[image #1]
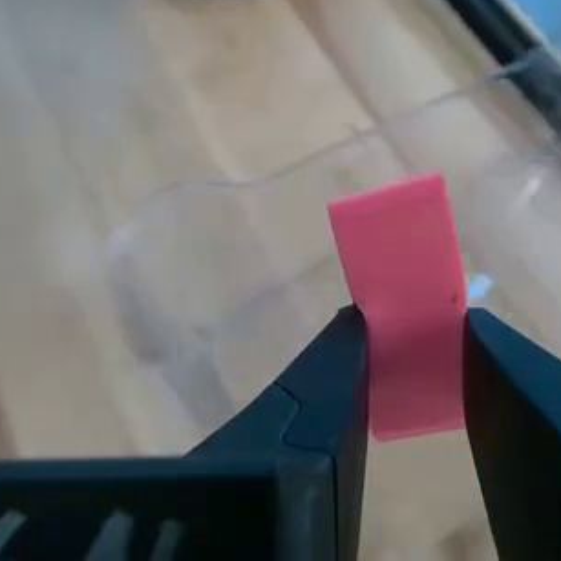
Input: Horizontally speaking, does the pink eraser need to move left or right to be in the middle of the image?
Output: left
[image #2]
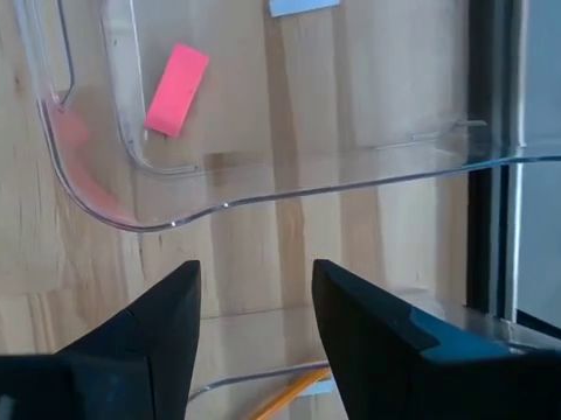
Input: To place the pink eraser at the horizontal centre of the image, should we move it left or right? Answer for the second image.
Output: right
